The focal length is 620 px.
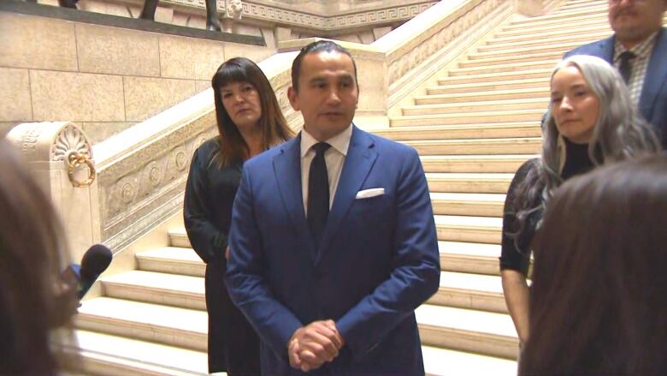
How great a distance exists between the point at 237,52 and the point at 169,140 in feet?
9.34

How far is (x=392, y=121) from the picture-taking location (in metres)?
8.21

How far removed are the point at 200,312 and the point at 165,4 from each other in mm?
9436

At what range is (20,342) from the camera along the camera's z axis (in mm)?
720

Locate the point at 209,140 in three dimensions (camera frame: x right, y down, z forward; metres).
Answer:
(-0.61, -0.23, 3.08)

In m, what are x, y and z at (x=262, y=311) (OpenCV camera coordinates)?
(-0.23, 0.40, 2.04)

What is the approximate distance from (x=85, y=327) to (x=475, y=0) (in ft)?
28.4

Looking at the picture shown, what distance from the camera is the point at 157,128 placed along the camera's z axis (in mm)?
6000

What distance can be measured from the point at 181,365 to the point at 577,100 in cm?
320

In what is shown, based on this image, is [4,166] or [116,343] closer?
[4,166]

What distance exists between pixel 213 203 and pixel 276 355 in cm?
111

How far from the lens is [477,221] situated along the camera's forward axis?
17.0 feet

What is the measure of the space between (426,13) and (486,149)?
14.7ft

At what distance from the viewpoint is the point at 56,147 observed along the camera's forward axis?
4938 millimetres

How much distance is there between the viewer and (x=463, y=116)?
736 centimetres

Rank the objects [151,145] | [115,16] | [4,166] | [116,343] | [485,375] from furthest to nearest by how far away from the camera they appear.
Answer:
[115,16] → [151,145] → [116,343] → [485,375] → [4,166]

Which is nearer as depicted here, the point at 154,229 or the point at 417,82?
the point at 154,229

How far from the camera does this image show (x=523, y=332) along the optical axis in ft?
6.60

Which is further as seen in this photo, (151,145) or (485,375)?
(151,145)

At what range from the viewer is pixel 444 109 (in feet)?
26.2

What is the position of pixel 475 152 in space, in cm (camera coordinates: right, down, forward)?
(147, -37, 647)

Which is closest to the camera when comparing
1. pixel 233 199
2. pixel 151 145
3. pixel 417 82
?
pixel 233 199

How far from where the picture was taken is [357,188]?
2062 mm
